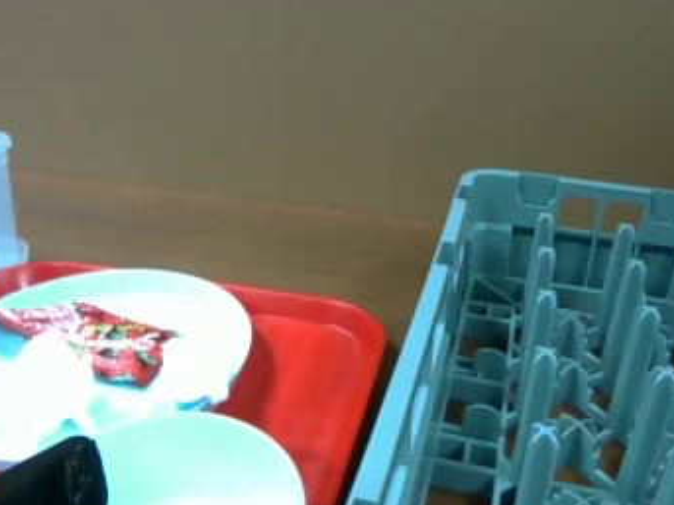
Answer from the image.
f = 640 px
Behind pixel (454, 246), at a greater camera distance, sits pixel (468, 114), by 214mm.
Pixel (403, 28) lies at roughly 554mm from the camera.
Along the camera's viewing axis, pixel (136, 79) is 644mm out.
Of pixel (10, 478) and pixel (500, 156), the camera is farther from pixel (500, 156).
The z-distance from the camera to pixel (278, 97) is 613mm.
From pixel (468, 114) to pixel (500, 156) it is 49mm.
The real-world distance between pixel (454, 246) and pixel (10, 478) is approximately 297mm.
